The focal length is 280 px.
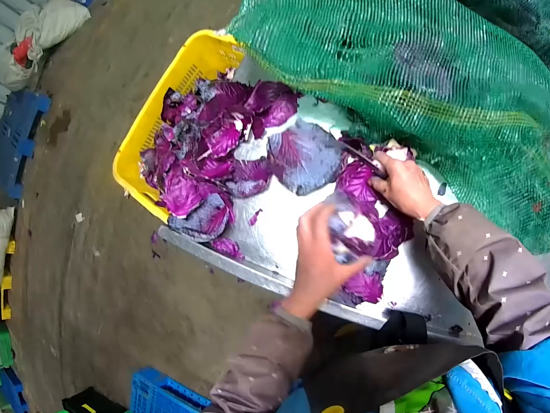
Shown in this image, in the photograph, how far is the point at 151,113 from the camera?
0.874 m

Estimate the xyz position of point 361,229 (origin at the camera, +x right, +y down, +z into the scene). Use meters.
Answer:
(0.114, 0.031, 0.360)

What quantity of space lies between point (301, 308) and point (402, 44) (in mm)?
403

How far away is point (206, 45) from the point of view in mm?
858

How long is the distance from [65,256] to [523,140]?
2.422 m

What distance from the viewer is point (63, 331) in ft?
5.315

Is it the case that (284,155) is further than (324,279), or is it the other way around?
(284,155)

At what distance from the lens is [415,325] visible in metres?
0.344

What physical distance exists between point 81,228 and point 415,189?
1979 millimetres

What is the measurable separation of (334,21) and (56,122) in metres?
2.472

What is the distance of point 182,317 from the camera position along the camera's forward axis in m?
1.375

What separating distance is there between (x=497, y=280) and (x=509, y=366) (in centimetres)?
9.6

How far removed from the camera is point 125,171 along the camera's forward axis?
86.9 cm

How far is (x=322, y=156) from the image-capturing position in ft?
1.525

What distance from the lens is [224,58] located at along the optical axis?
960 millimetres

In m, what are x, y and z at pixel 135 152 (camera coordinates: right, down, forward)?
(-0.493, -0.179, 0.892)

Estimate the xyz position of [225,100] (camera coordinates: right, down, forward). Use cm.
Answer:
(-10.3, -21.0, 53.3)

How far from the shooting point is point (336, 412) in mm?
203

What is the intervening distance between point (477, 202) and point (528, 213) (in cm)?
9.4
